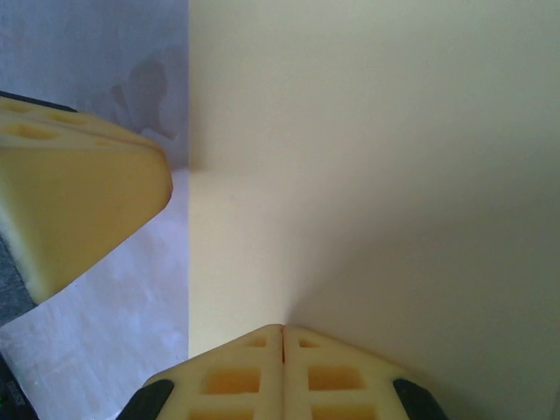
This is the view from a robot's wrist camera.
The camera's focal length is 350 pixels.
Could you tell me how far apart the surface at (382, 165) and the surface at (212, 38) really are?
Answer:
They're about 6.2 cm apart.
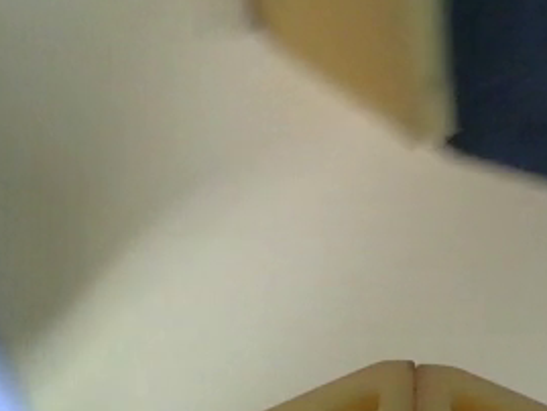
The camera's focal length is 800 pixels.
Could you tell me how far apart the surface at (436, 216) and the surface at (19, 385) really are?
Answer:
They're about 7.8 cm apart.
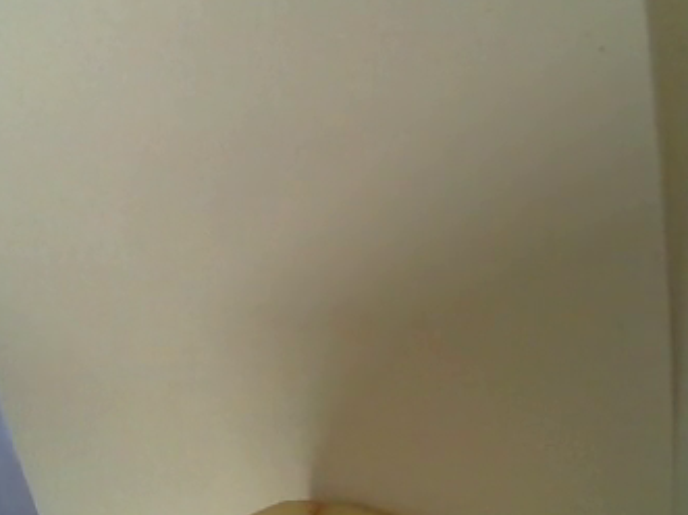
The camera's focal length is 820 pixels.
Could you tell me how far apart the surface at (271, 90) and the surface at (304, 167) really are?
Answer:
They're about 0.8 cm apart.
